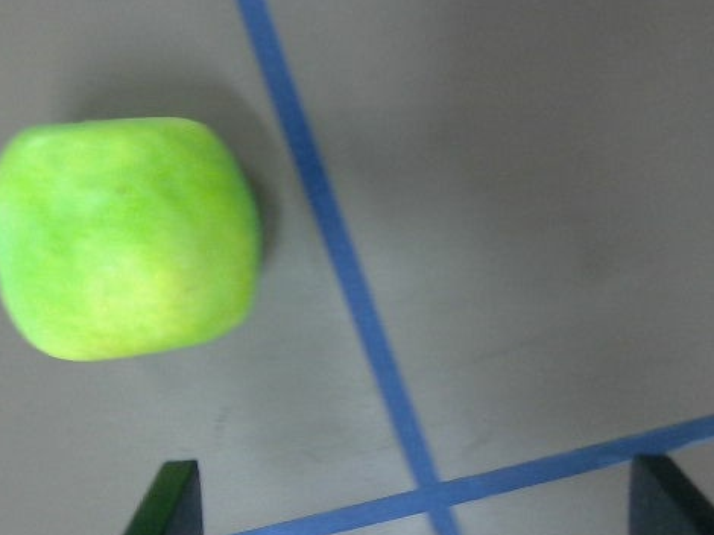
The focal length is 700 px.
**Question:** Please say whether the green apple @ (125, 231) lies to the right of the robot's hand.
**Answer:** Nope

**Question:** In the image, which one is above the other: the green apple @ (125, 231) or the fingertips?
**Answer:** The green apple @ (125, 231)

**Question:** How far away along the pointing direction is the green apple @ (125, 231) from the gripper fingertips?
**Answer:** Around 3.7 centimetres

